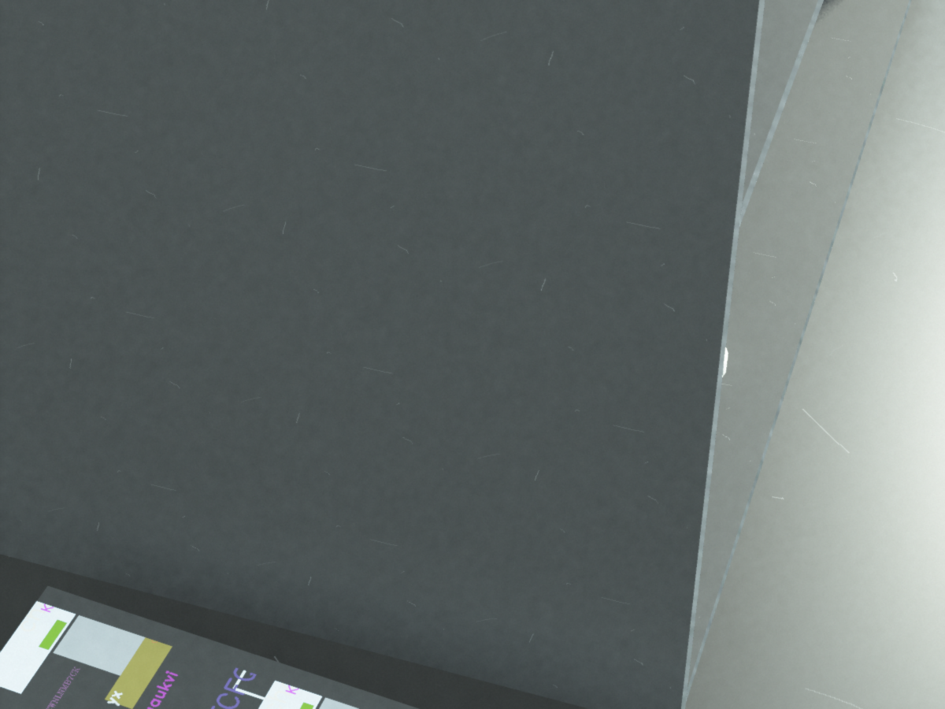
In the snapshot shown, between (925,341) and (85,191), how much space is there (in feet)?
0.956

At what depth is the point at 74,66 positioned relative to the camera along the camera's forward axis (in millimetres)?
495

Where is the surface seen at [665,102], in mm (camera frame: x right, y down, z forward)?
(39, -51, 450)

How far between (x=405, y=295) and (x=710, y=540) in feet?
0.513

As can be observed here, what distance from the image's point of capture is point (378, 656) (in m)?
0.604

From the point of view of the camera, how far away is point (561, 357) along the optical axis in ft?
1.665

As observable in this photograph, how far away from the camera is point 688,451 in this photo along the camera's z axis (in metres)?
0.515

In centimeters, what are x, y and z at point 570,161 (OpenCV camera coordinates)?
(2.1, -4.0, 46.8)

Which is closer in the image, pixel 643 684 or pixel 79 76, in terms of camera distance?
pixel 79 76

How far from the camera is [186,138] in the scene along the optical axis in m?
0.499

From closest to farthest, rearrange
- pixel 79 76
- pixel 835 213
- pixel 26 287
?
pixel 79 76 → pixel 26 287 → pixel 835 213

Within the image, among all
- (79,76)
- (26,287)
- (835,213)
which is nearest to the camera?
(79,76)

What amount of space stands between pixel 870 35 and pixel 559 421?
0.331 metres

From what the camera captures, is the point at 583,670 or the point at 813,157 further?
the point at 813,157

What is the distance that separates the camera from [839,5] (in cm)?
81.4

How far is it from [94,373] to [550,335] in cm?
12.8

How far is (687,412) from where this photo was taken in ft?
1.662

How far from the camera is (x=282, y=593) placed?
23.65 inches

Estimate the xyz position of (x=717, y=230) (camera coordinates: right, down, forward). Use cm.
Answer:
(5.1, -2.6, 46.8)

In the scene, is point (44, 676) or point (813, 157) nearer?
point (44, 676)

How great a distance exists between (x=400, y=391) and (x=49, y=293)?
0.301ft

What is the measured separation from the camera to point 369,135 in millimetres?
481

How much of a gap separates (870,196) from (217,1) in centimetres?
33.4
